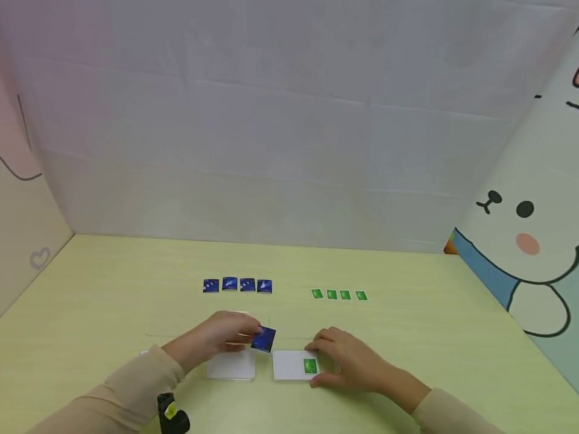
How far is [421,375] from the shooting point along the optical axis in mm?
486

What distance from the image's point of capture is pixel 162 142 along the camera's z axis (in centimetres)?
51.5

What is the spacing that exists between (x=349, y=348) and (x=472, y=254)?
48.6 cm

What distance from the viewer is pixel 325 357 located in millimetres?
508

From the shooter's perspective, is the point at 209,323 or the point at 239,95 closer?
the point at 209,323

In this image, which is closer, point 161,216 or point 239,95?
point 239,95

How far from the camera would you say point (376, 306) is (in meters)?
0.613

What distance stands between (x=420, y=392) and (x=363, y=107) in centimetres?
51.6

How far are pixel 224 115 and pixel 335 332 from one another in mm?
459

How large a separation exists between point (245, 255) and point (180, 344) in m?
0.333

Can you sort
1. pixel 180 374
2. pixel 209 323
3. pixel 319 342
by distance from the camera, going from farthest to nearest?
pixel 319 342
pixel 209 323
pixel 180 374

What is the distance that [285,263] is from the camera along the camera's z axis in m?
0.683

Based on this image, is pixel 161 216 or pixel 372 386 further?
pixel 161 216

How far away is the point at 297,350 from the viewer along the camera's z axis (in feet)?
1.642

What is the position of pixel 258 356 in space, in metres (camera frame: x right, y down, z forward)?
(-0.052, 0.258, 0.478)

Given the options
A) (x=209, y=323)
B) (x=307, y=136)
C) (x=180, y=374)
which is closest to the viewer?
(x=180, y=374)

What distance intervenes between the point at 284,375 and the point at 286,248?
13.06 inches

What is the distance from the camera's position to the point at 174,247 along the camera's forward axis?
67.4cm

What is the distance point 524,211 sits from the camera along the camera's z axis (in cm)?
62.5

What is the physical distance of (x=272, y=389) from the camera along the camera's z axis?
0.444m

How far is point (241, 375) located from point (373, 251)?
46.7cm

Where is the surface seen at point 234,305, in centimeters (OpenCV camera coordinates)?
(-10.9, 19.5, 56.7)

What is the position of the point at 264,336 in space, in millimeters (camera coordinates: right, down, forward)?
(-40, 209, 453)
